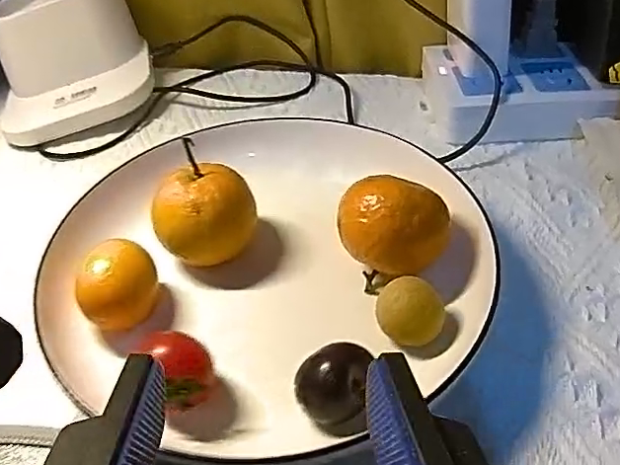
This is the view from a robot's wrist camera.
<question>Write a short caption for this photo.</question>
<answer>Assorted round fruits on a plate before a gripper</answer>
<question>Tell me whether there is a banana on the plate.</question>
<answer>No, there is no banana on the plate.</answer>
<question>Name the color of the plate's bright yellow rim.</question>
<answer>The rim is black, not yellow.</answer>
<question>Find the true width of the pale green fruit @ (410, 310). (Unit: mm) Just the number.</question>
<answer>26</answer>
